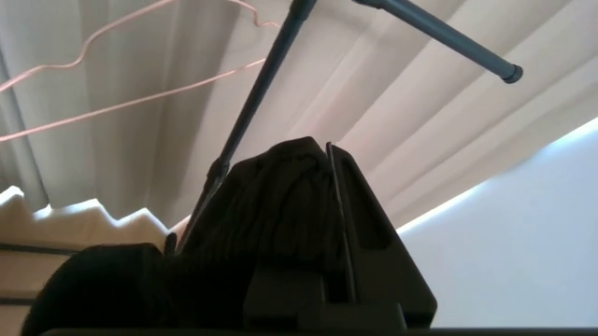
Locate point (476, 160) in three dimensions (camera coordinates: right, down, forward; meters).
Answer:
(0.587, -0.029, 0.990)

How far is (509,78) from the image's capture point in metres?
0.40

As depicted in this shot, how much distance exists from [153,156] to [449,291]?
116.0cm

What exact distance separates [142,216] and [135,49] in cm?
82.0

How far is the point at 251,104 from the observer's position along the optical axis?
0.42m

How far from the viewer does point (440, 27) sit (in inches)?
13.39

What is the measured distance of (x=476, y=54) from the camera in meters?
0.37

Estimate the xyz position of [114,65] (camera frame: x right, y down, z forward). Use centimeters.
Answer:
(-38.3, -21.6, 62.9)

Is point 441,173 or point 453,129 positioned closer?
point 453,129

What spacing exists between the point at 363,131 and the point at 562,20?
1.510 ft

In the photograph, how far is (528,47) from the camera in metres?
0.63

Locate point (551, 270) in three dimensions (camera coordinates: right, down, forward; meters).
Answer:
(0.738, 0.295, 0.869)

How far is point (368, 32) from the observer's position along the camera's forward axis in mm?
605

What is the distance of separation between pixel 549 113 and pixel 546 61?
0.21 meters

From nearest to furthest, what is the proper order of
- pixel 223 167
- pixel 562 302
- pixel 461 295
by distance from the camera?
pixel 223 167, pixel 562 302, pixel 461 295

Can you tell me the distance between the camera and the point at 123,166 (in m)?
0.92

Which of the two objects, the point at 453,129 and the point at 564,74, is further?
the point at 453,129

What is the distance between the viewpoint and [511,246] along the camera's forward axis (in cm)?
97.7

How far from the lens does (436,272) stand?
1205mm

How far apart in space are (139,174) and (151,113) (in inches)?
11.61

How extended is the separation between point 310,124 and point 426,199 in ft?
2.20

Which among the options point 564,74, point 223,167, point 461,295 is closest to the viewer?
point 223,167

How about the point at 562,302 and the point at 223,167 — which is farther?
the point at 562,302
